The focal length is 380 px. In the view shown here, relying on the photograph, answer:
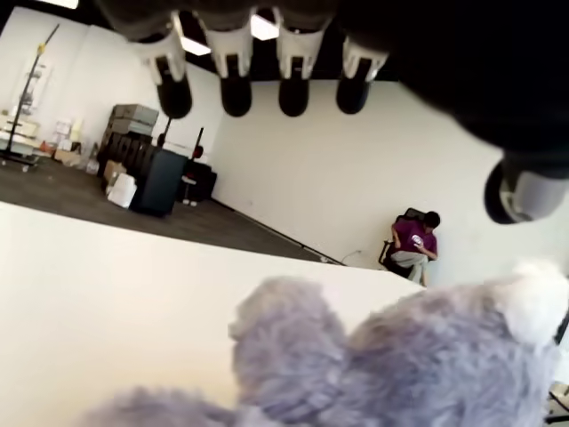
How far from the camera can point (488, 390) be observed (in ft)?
0.297

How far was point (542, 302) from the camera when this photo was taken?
0.100m

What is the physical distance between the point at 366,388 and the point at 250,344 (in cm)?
4.4

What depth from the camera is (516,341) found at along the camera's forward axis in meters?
0.101

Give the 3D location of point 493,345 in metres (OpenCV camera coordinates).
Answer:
(0.070, 0.043, 0.101)

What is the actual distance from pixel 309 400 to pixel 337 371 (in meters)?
0.015

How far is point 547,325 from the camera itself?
98mm

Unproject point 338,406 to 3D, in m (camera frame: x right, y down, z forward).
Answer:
(0.017, 0.057, 0.099)

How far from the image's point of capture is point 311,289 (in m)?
0.149

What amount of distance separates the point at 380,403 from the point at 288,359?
3.3 cm

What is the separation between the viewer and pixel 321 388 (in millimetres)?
105

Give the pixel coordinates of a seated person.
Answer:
(410, 241)

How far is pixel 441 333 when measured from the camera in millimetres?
110

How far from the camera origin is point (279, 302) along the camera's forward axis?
0.452 ft
